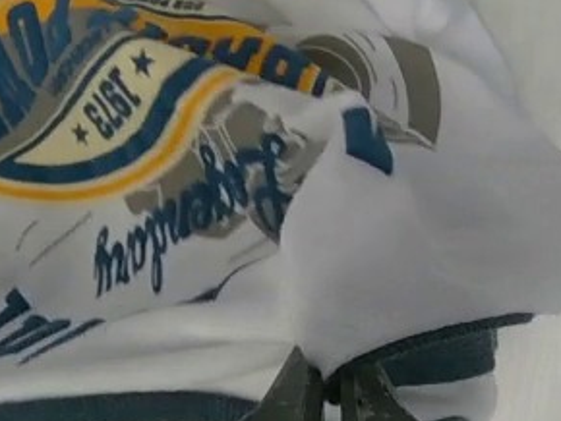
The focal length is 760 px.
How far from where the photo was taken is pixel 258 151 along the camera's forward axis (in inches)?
8.47

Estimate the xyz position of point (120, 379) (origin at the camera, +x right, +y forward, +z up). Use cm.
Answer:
(-3.5, 16.8, -3.7)

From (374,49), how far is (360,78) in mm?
15

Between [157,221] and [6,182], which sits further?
[6,182]

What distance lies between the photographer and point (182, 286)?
0.233 metres

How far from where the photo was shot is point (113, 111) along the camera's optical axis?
0.821 feet

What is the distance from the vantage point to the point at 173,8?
10.92 inches

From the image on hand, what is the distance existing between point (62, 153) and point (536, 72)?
18.4cm

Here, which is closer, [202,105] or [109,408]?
[109,408]

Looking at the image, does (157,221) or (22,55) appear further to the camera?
(22,55)

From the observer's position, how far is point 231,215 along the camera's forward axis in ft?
0.725

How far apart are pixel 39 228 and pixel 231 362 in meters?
0.140

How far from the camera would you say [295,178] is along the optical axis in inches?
8.13

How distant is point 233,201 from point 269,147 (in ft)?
0.065

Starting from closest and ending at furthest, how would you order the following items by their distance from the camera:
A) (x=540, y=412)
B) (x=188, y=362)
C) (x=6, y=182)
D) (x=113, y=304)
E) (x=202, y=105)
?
(x=188, y=362) → (x=202, y=105) → (x=113, y=304) → (x=6, y=182) → (x=540, y=412)

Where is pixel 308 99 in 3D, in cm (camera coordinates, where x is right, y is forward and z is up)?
(0.8, 21.0, 3.0)

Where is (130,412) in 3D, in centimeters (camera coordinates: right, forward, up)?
(-3.3, 17.0, -4.5)

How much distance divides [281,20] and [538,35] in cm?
10.3

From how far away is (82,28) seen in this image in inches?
10.17

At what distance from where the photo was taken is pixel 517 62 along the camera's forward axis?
0.302m

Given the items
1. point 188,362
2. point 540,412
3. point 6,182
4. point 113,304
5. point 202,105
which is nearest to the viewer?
point 188,362

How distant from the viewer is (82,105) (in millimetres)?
258
